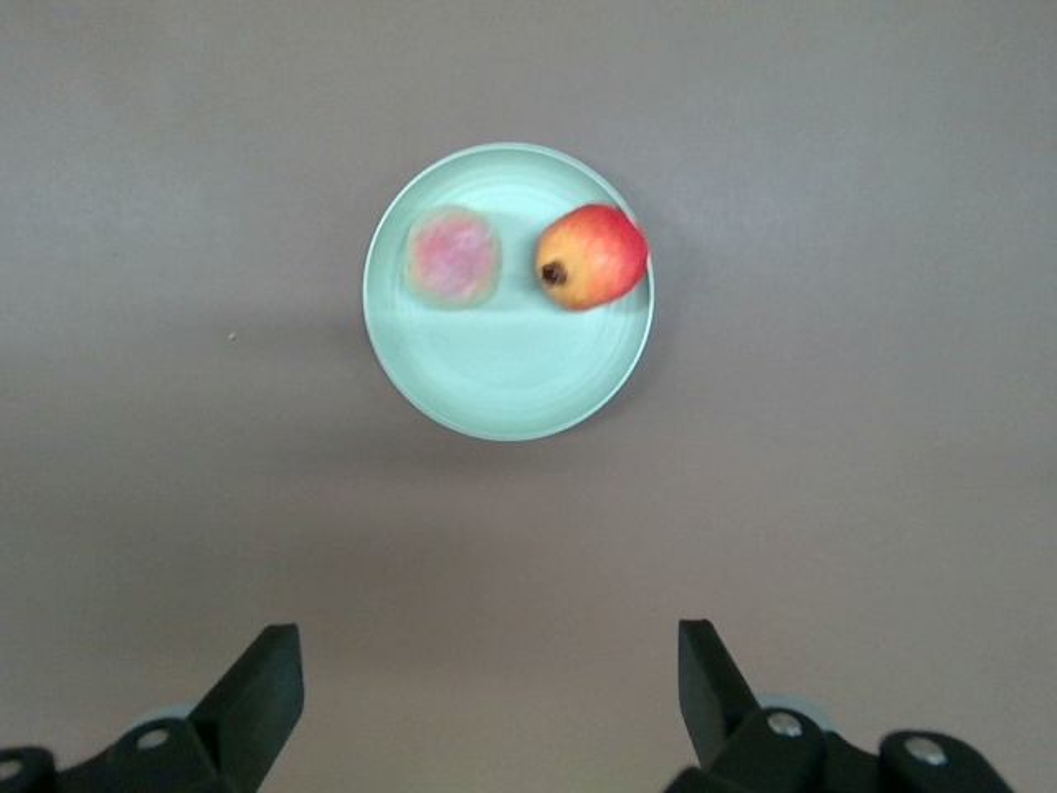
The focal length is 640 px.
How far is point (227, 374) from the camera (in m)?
0.553
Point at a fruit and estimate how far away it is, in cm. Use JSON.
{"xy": [592, 255], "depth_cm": 43.5}
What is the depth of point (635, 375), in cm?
52.2
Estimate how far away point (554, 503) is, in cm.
55.0
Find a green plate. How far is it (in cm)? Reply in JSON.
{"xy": [516, 367], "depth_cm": 52.4}
